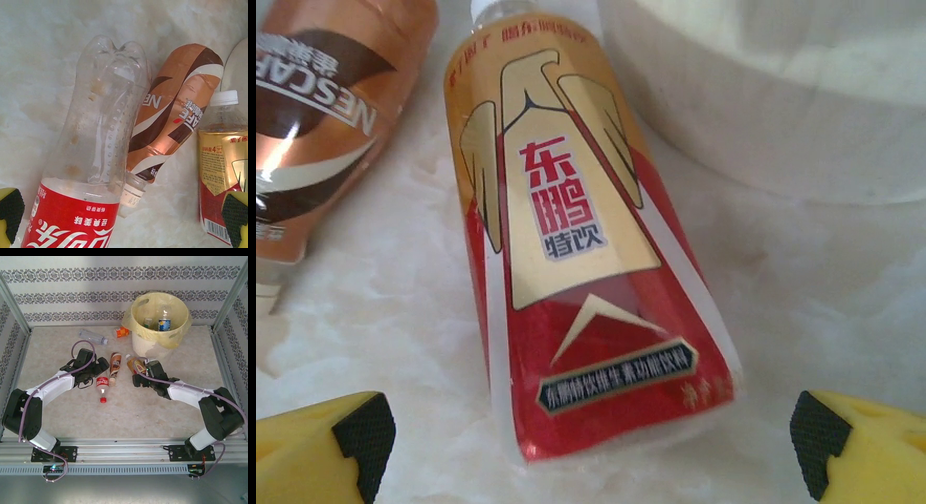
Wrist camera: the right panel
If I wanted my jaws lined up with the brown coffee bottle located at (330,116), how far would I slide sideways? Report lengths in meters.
0.101 meters to the left to line up with the brown coffee bottle located at (330,116).
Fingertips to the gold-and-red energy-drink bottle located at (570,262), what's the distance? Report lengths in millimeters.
36 millimeters.
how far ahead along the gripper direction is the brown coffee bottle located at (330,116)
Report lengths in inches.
About 3.8 inches.
